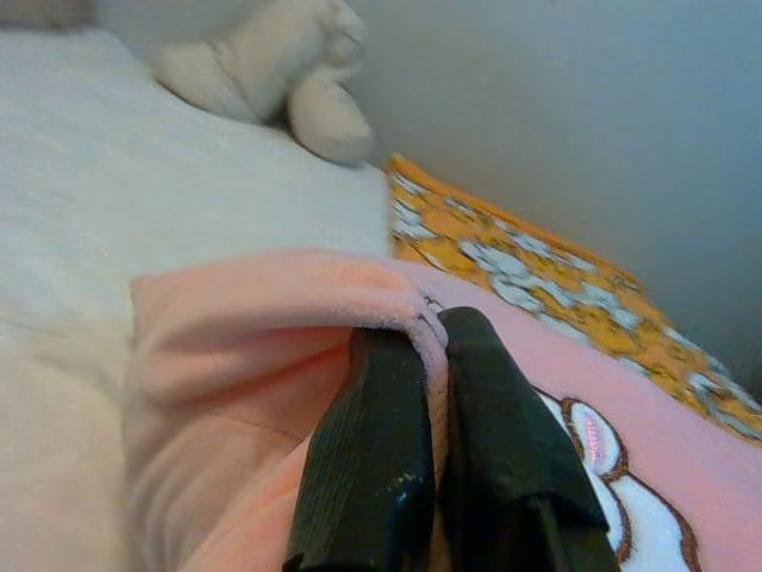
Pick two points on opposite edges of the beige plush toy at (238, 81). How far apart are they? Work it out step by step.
Real size: about 36.4 cm
Endpoints: (160, 81), (343, 81)
Size in pixels = 343 - 160 = 183 px
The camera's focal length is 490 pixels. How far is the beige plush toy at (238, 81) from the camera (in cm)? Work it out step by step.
Depth = focal length * real size / size in pixels = 490 * 36.4 / 183 = 97.5 cm
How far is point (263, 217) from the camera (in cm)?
67.6
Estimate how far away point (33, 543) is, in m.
0.242
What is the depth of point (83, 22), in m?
1.068
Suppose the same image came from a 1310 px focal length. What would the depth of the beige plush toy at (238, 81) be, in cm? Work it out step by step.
Depth = focal length * real size / size in pixels = 1310 * 36.4 / 183 = 260.6 cm
